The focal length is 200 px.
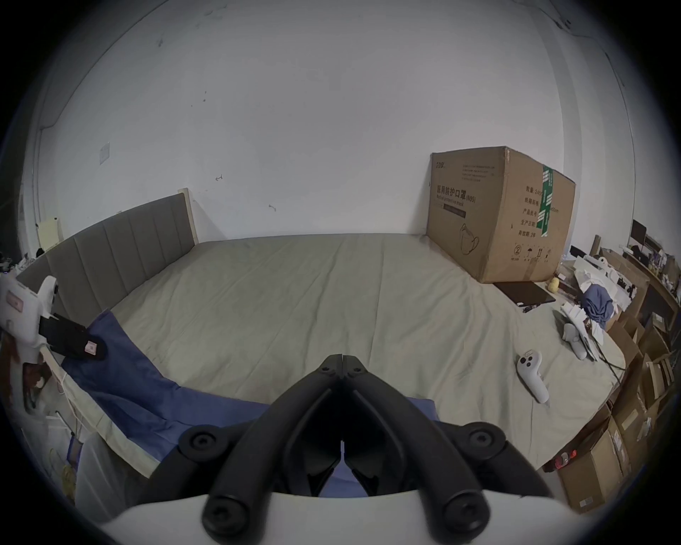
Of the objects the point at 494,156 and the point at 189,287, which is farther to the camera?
the point at 189,287

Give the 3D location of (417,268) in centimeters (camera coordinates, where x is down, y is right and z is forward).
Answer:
(-1.9, 30.2, 74.5)

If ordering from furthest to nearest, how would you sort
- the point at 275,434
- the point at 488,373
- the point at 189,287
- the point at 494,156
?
1. the point at 189,287
2. the point at 494,156
3. the point at 488,373
4. the point at 275,434

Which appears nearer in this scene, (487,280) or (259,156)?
(487,280)

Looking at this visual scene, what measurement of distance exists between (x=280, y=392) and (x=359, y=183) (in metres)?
1.05

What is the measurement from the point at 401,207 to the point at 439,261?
46.1 cm

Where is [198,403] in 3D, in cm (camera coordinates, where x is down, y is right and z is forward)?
(23.4, -25.4, 25.5)

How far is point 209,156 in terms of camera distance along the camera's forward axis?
3.053 ft

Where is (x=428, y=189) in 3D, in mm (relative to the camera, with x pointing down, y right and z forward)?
(-492, 521, 1056)

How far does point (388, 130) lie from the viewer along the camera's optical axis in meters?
0.90

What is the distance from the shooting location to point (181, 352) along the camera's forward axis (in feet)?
1.18

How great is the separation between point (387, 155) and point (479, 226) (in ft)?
2.08

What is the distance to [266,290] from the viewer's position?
0.61 m

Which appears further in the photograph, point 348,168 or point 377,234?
point 377,234

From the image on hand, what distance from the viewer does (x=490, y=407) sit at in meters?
0.24

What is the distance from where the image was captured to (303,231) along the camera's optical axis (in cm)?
117.2

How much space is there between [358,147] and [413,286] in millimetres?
805

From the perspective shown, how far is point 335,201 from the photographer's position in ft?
3.60

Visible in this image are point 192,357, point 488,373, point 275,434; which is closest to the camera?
point 275,434

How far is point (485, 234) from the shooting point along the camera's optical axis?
603mm

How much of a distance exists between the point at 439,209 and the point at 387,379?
37.44 inches

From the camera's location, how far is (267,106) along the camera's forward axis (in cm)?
82.3

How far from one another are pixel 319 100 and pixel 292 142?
286 millimetres
